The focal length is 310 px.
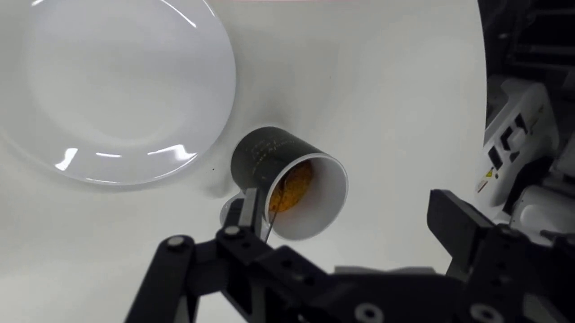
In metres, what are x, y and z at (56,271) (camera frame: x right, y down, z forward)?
(-0.218, 0.107, 0.296)

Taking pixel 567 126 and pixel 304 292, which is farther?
pixel 567 126

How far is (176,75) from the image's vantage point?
11.14 inches

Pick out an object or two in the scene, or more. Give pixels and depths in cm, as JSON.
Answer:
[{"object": "dark mug", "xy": [264, 154], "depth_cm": 29.3}, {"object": "plate", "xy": [130, 107], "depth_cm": 27.5}]

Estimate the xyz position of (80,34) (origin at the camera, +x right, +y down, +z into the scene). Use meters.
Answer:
(-0.158, -0.099, 0.241)

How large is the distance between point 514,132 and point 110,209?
1.708 m

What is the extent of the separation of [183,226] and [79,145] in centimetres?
13.2

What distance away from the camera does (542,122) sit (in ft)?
5.085

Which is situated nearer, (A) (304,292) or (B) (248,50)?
(A) (304,292)

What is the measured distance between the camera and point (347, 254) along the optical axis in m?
0.492

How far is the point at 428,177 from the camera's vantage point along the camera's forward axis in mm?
520

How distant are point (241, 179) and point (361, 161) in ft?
0.634

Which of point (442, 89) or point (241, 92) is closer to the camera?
point (241, 92)

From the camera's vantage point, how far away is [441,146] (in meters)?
0.508

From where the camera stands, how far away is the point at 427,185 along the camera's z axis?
0.528m

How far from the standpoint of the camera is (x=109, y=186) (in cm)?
29.2

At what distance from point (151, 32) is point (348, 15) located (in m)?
0.210

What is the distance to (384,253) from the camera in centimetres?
53.9
